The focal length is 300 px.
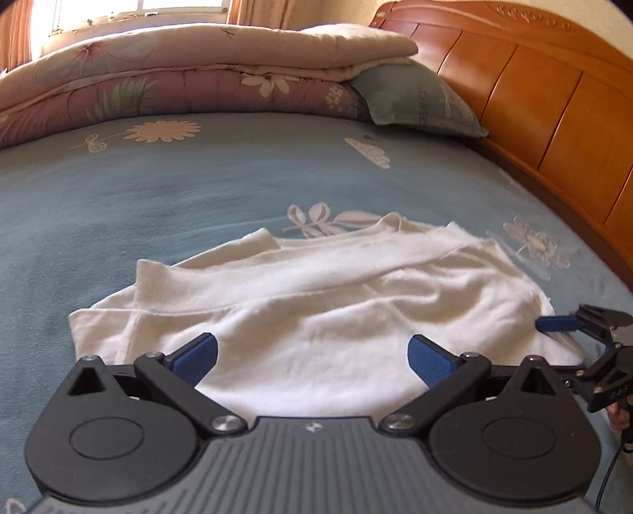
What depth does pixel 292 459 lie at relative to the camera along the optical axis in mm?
49

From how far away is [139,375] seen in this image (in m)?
0.079

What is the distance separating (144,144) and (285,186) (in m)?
0.267

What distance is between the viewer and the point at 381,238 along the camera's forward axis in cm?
30.9

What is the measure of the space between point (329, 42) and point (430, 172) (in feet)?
1.482

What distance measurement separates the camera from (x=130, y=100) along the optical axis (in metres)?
0.478

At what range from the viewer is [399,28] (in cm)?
101.2

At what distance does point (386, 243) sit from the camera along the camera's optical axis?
302 millimetres

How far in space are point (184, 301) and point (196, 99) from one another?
558 millimetres

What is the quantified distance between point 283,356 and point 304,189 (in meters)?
0.241

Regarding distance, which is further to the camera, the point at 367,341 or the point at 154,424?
the point at 367,341

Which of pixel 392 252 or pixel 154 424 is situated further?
pixel 392 252

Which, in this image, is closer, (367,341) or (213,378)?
(213,378)

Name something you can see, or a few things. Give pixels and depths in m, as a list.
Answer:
- grey-green pillow (415,101): 0.646 m

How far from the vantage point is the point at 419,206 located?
15.84 inches

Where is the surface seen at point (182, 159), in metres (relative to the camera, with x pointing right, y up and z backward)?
(-0.189, 0.155, -0.378)

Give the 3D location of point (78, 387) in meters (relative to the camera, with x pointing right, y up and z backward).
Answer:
(-0.072, -0.037, -0.063)

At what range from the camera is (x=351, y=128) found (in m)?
0.643
